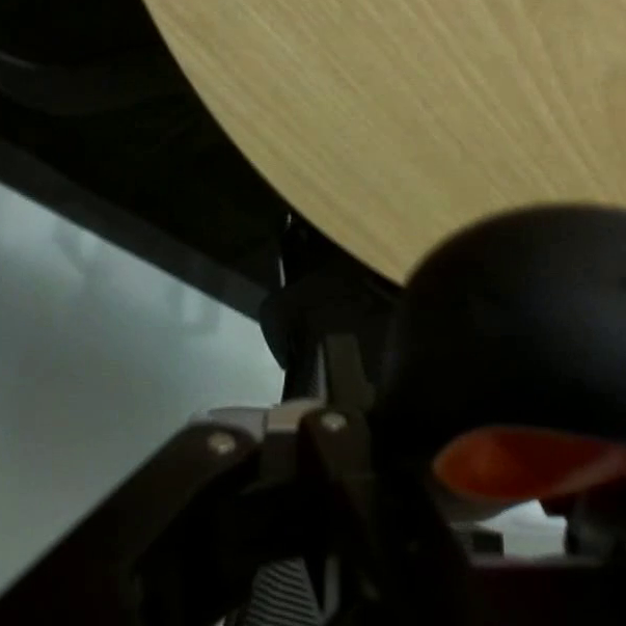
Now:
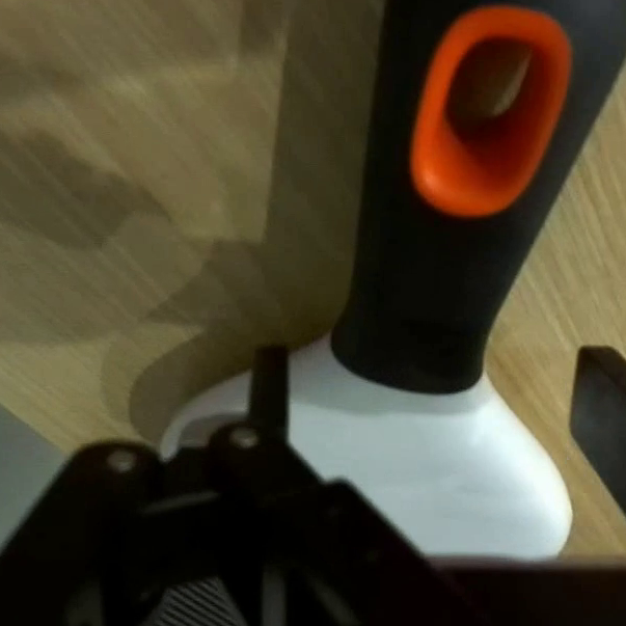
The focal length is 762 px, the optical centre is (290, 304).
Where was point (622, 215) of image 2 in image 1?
out of view
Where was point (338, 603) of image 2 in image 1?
on the gripper
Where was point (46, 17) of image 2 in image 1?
out of view
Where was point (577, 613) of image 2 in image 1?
on the gripper
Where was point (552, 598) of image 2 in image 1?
on the gripper
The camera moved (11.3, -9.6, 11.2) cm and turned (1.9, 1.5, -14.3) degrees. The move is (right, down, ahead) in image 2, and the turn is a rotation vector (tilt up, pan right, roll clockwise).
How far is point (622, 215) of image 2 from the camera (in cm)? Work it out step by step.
Match in image 1: out of view, so can't triangulate
Estimated depth ≈ 15.7 cm
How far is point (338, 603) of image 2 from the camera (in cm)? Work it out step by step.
Match in image 1: it moves with the camera, so can't triangulate
Estimated depth ≈ 8.2 cm
